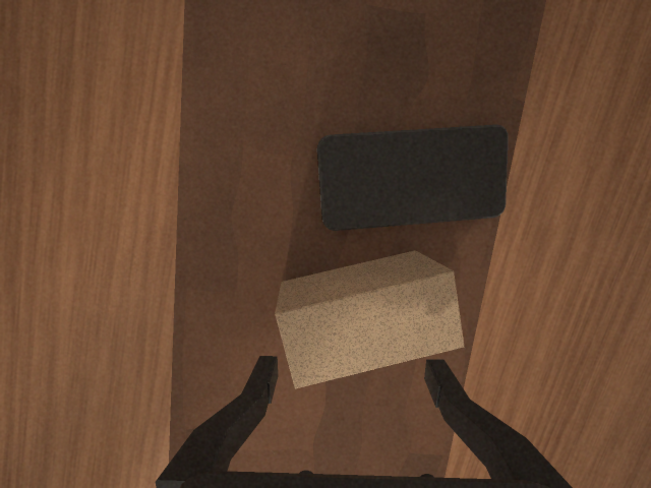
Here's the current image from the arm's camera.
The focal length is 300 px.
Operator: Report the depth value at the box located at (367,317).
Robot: Its depth is about 19.2 cm.
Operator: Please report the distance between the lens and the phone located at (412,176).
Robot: Somewhere near 23.8 cm.
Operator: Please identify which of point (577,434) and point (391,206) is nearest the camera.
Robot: Point (391,206) is closer to the camera.
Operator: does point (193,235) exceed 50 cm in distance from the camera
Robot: Nope
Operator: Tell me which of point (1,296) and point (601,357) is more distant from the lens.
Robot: Looks like point (601,357).
